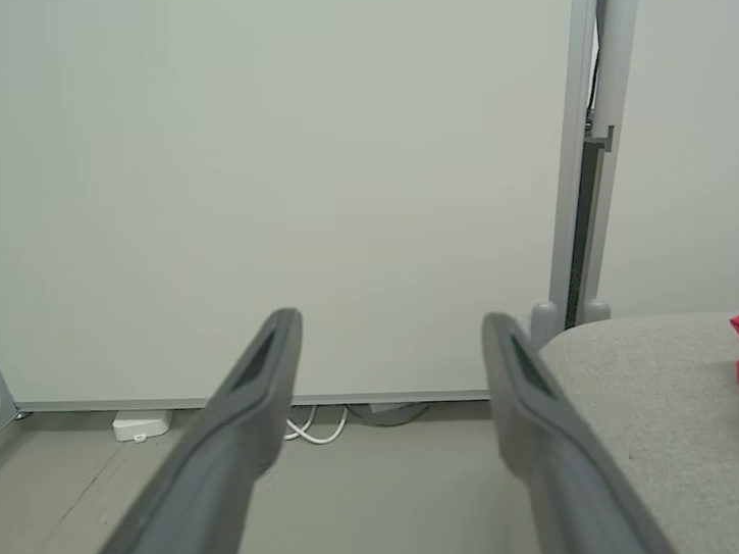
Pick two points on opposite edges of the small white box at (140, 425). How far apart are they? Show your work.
Physical size ≈ 9.7 cm
Edges: (113, 425), (168, 425)
Apparent size = 168 − 113 = 55 px
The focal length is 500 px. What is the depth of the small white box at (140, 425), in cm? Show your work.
Distance from the camera = focal length × physical size / apparent size = 500 × 9.7 / 55 = 88.2 cm
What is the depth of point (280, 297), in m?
0.78
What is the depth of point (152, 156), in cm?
69.4
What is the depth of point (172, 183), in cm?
71.0
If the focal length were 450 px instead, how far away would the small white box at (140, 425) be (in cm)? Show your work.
Distance from the camera = focal length × physical size / apparent size = 450 × 9.7 / 55 = 79.4 cm
